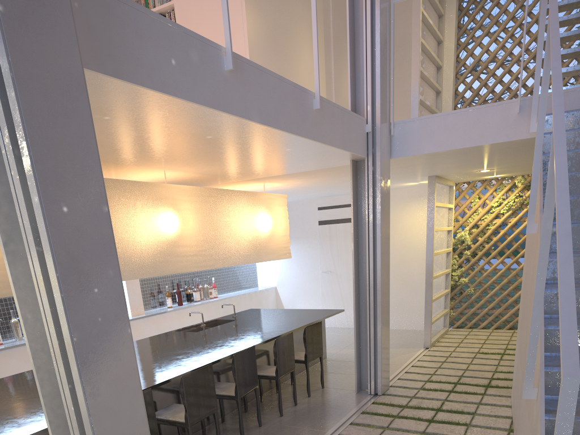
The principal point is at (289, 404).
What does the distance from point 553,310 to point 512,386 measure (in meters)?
1.14

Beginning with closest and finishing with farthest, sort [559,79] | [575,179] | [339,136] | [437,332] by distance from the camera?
[559,79], [575,179], [339,136], [437,332]

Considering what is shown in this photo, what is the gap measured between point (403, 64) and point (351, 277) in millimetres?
1718

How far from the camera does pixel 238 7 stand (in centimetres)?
246

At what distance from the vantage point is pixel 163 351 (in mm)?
2419

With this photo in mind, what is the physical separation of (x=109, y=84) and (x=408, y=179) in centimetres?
282

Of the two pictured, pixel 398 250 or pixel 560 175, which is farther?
pixel 398 250

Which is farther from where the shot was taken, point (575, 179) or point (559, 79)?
point (575, 179)

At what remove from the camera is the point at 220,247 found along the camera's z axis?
8.63 feet

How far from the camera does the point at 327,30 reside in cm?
323

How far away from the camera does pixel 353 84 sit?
2244 mm

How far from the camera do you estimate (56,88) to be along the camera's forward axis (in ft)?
2.72

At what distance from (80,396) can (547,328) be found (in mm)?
1215

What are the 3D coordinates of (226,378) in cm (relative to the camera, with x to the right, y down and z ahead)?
(-34, -14, 250)

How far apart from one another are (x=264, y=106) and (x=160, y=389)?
117 centimetres

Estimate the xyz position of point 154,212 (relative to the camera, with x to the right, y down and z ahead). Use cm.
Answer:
(-63, -90, 218)

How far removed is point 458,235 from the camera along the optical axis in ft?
13.5

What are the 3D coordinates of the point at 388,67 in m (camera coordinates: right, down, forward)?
(0.47, -1.61, 2.22)

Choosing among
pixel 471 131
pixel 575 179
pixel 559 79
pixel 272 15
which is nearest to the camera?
pixel 559 79

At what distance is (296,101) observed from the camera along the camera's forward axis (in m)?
1.67

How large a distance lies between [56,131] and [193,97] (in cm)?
52

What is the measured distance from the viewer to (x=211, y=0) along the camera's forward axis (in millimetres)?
2516

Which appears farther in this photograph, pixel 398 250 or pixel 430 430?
pixel 398 250
